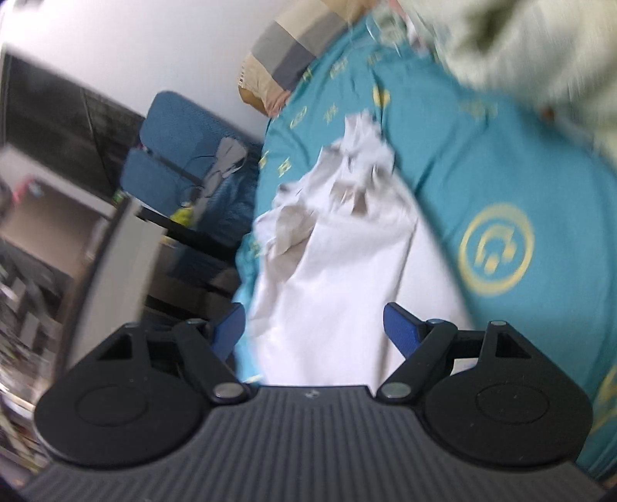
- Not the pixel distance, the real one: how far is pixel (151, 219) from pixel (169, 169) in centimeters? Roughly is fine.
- 65 cm.
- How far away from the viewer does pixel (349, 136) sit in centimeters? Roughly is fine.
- 44 cm.
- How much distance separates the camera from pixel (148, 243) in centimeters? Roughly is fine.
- 83 cm.
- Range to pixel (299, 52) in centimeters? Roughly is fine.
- 84 cm.
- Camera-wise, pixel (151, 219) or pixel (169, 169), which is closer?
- Pixel (151, 219).
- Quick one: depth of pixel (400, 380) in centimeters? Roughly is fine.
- 6 cm.
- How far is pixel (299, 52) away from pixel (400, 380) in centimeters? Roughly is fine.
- 103 cm.
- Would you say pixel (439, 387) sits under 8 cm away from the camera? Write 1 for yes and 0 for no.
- 1
